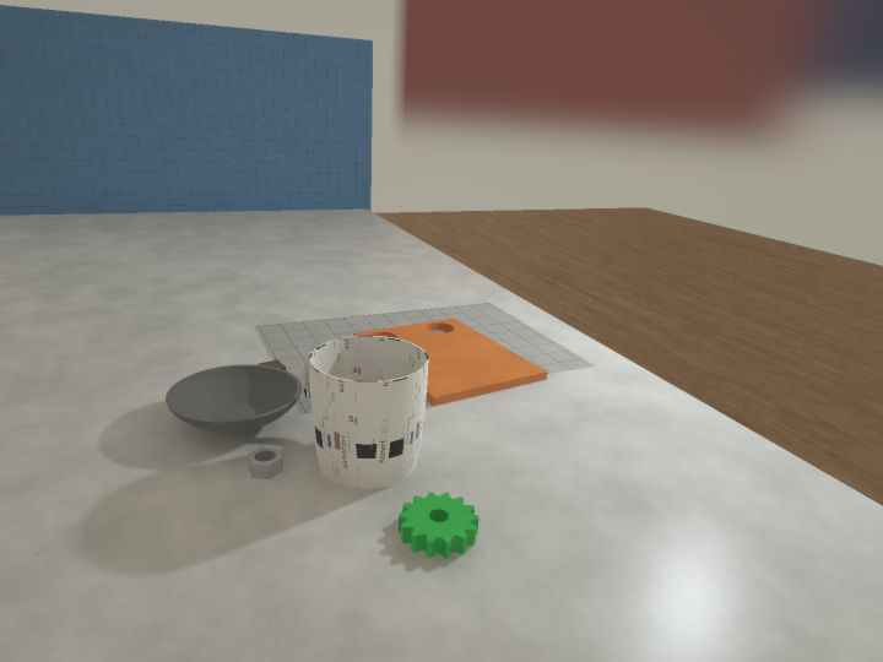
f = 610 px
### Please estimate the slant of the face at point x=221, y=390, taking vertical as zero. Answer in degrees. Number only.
53

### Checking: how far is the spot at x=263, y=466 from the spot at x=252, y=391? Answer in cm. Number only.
13.7

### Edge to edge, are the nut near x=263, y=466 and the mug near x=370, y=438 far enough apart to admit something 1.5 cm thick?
Yes.

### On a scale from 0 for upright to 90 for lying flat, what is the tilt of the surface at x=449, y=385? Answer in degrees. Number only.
90

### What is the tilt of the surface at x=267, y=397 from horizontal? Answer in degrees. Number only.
33

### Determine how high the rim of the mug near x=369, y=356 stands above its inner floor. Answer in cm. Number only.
9.5

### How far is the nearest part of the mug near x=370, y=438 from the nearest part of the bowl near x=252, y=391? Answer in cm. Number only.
0.8

